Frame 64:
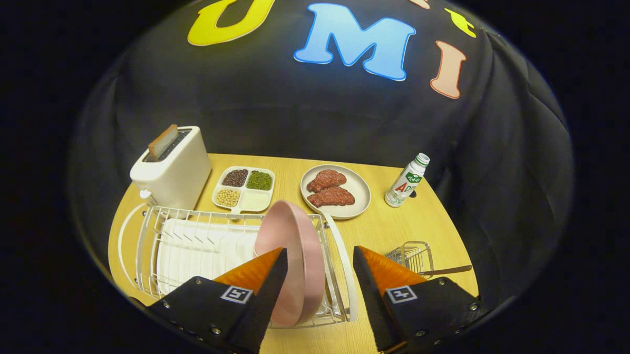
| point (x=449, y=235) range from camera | 403 mm |
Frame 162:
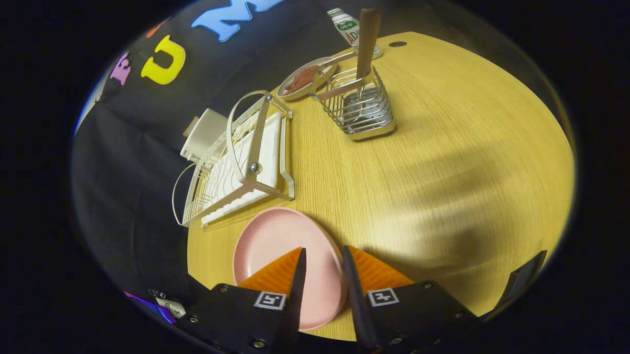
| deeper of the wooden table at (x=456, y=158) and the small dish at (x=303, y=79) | the small dish |
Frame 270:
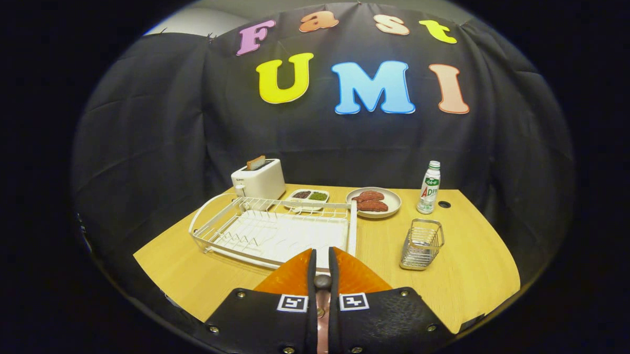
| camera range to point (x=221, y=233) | 469 mm |
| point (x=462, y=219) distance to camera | 408 mm |
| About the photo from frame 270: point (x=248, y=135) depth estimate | 838 mm |
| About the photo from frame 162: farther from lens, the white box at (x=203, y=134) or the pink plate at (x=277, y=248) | the white box |
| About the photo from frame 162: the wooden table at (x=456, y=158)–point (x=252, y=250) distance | 313 mm |
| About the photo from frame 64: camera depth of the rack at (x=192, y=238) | 288 mm |
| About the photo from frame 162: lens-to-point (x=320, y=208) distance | 210 mm |
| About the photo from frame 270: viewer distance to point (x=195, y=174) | 858 mm |
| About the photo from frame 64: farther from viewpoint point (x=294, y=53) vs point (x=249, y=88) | point (x=249, y=88) |
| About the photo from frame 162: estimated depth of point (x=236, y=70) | 508 mm |
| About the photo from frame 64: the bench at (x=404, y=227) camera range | 426 mm |
